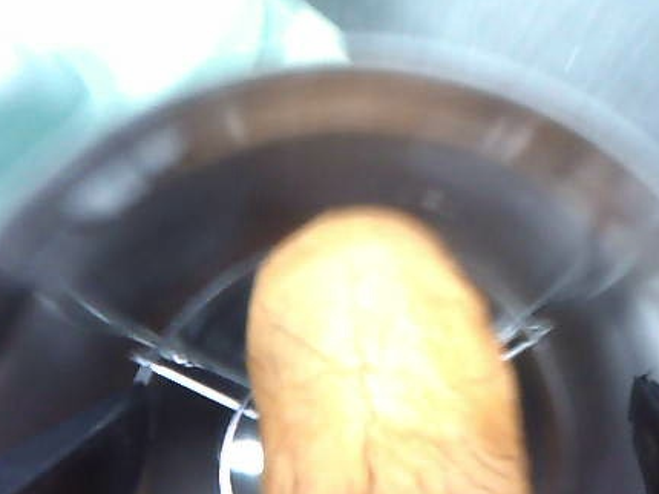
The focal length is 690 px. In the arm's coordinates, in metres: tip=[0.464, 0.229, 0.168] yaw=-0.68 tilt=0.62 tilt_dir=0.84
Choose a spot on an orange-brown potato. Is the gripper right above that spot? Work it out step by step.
Orange-brown potato: pixel (388, 408)
Spot straight below the gripper: (396, 403)
Gap right in the image ≈ -0.002 m
Gap up in the image ≈ -0.001 m
Image right, in the arm's axes = (cos(yaw), sin(yaw)) = (cos(-0.68), sin(-0.68)) = (0.778, -0.629)
Image up, in the arm's axes = (-sin(yaw), cos(yaw)) = (0.629, 0.778)
Move = gap right * image right + gap up * image up = -0.002 * (0.778, -0.629) + (-0.001) * (0.629, 0.778) = (-0.002, 0.000) m
New position = tip + move = (0.464, 0.229) + (-0.002, 0.000) = (0.462, 0.229) m
Length of the move = sqrt((-0.002)^2 + 0.000^2) = 0.002 m
Lined up (within 0.02 m)? 0.002 < 0.02, so yes
